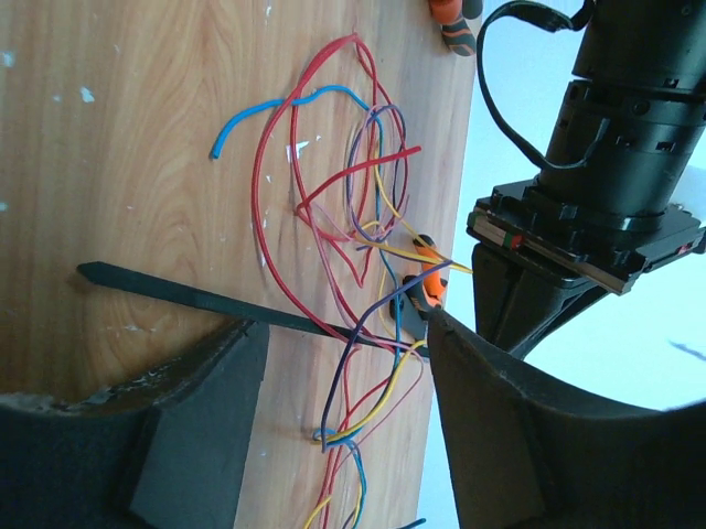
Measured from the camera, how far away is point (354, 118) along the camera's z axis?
0.711 ft

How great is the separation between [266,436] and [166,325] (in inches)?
3.23

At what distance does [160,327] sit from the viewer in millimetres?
112

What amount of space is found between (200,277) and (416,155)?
0.257 meters

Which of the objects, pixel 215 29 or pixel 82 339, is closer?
pixel 82 339

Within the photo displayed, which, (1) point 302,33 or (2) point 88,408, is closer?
(2) point 88,408

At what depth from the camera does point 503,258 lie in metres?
0.210

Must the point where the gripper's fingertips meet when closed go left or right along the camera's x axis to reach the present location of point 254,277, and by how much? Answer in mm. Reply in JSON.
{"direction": "left", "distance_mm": 27}

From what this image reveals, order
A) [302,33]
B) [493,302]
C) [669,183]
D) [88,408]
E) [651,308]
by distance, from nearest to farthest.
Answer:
[88,408] < [302,33] < [669,183] < [493,302] < [651,308]

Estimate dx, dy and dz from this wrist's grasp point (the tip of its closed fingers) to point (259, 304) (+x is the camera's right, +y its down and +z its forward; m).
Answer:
(-0.026, -0.004, 0.007)

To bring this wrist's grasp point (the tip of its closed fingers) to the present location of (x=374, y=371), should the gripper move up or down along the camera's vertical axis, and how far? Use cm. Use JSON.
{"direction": "down", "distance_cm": 6.1}

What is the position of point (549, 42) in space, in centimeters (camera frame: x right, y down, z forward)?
(27.5, -30.1, 58.3)

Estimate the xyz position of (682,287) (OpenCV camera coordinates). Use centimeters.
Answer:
(41.7, 3.2, 53.2)

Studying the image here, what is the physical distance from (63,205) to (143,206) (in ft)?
0.065

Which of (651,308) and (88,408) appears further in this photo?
(651,308)

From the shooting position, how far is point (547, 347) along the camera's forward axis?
1.918 ft

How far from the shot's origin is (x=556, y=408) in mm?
64

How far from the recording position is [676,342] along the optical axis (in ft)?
1.756

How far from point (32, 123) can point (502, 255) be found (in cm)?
18.7

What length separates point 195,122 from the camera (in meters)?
0.115

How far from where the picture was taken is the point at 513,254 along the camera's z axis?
20.1 centimetres

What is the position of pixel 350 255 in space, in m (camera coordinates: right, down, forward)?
(0.000, -0.004, 0.237)

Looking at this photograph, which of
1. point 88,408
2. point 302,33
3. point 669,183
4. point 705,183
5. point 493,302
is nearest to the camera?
point 88,408

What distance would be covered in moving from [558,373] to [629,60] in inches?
20.13

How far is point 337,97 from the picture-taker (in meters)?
0.194

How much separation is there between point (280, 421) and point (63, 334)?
11.5 cm

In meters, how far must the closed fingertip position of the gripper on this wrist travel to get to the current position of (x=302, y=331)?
0.048
